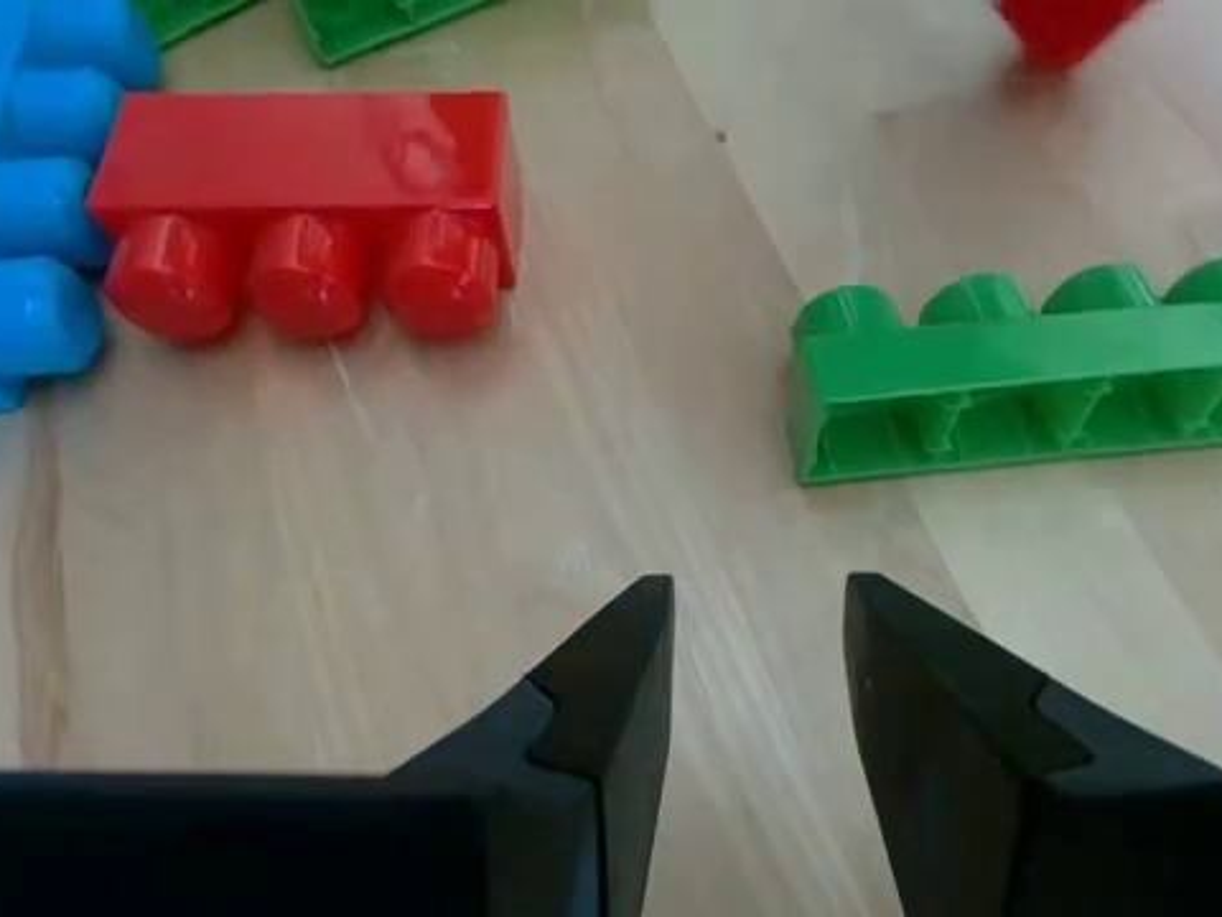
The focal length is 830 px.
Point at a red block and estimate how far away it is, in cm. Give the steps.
Position in the image: (299, 205)
Edges: (304, 96), (306, 341)
Apparent size = sqrt((306 - 304)^2 + (341 - 96)^2) = 245 px
Physical size ≈ 6.1 cm
Distance from the camera = focal length * physical size / apparent size = 830 * 6.1 / 245 = 20.7 cm
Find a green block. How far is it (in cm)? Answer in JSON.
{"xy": [1215, 365], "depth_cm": 17.7}
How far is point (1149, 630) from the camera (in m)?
0.181
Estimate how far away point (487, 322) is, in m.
0.214
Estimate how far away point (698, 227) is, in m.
0.230
